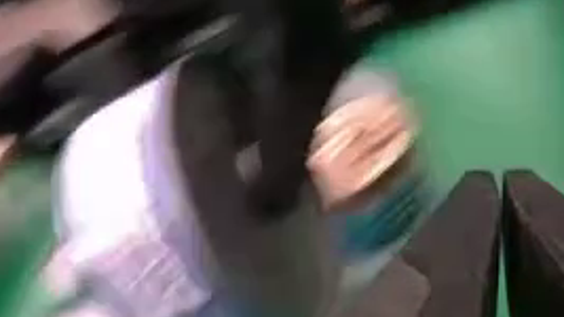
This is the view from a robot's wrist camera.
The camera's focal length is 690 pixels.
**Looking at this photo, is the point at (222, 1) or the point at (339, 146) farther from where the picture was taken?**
point at (339, 146)

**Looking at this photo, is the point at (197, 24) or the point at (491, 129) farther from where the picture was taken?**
point at (491, 129)

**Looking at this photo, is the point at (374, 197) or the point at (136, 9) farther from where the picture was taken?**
point at (374, 197)

